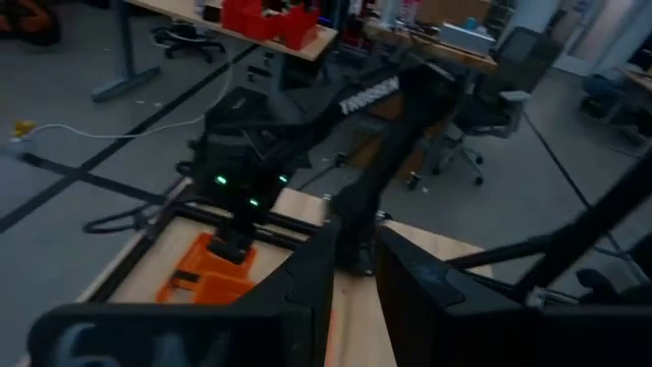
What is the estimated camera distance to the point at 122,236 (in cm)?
156.4

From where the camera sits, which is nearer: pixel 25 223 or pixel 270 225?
pixel 270 225

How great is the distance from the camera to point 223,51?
12.305ft

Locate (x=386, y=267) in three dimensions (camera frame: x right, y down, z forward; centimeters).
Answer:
(1.6, 2.2, 8.9)

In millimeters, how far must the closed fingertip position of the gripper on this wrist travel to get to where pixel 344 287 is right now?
575

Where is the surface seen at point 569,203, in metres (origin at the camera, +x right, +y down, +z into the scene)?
(2.186, 0.152, 2.952)

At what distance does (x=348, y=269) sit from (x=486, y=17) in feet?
7.049

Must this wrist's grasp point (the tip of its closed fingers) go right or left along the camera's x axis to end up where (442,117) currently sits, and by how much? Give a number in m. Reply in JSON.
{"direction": "right", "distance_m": 0.169}

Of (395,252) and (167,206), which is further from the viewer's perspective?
(167,206)

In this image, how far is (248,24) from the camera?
1871 mm

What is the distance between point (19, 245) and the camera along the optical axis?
1.403 metres

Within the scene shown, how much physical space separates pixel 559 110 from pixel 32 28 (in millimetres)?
6455

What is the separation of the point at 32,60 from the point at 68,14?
121.5 centimetres

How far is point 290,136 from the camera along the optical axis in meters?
0.400

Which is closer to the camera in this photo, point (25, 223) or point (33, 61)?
point (25, 223)

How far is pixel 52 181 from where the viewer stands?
5.597 ft

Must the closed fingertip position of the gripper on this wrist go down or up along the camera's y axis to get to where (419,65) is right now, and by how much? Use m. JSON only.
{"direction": "up", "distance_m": 0.189}

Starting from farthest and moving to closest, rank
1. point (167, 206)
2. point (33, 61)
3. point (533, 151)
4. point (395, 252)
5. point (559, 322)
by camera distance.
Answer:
1. point (533, 151)
2. point (33, 61)
3. point (167, 206)
4. point (395, 252)
5. point (559, 322)

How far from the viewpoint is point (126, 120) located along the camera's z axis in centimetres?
232.5

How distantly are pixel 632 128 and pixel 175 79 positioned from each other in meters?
6.205

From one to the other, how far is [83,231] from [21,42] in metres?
2.391

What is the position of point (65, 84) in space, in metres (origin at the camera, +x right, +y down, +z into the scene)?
(-1.992, -0.777, 2.473)

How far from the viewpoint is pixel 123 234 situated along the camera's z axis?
1.570m

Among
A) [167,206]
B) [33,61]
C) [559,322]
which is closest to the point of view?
[559,322]

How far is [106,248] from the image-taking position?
4.908 ft

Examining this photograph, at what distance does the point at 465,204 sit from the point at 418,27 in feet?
4.315

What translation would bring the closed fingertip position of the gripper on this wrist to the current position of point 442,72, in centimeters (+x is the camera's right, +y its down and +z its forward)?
(15.5, -18.3, 36.5)
